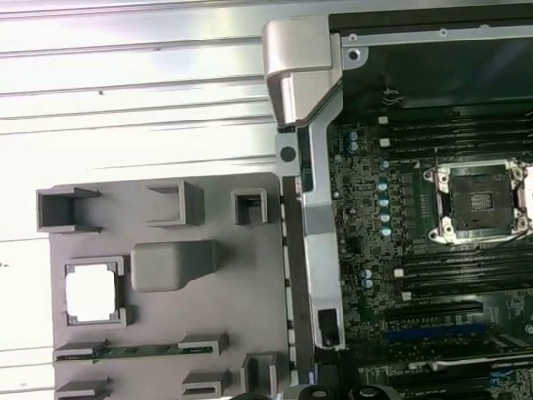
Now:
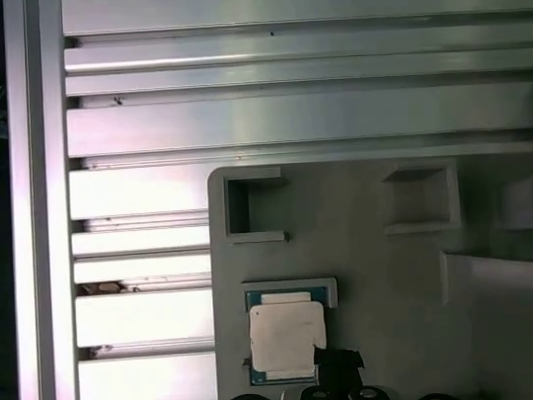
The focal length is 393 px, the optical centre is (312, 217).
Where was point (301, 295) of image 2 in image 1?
[100, 267]
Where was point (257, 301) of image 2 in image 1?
[72, 270]
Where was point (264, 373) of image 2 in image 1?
[76, 317]
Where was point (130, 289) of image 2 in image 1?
[3, 265]
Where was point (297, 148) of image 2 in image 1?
[110, 171]
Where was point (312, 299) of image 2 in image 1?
[107, 269]
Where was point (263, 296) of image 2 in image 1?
[75, 267]
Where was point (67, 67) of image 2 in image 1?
out of view
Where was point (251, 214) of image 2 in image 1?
[75, 215]
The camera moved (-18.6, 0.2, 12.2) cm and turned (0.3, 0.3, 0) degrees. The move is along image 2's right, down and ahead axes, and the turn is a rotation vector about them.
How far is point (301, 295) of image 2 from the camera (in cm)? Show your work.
Match in image 1: (100, 267)
Lens distortion: small
With the camera's turn undone = (100, 267) rotated by (-0.3, -0.3, 0) degrees = (97, 269)
Disparity in x = 97 - 301 = -204 px
Pixels from centre = 97 - 312 = -215 px
Depth = (focal length × move right - pixels from centre × move ahead) / disparity = (393 × (-18.6) - (-215) × 12.2) / (-204) = (-7309.8 - (-2623)) / (-204) = -4686.8 / (-204) = 23.0 cm
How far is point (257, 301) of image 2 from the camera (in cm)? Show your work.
Match in image 1: (72, 270)
Lens distortion: small
With the camera's turn undone = (72, 270) rotated by (-0.3, -0.3, 0) degrees = (69, 272)
Disparity in x = 69 - 257 = -188 px
Pixels from centre = 69 - 312 = -243 px
Depth = (focal length × move right - pixels from centre × move ahead) / disparity = (393 × (-18.6) - (-243) × 12.2) / (-188) = (-7309.8 - (-2964.6)) / (-188) = -4345.2 / (-188) = 23.1 cm
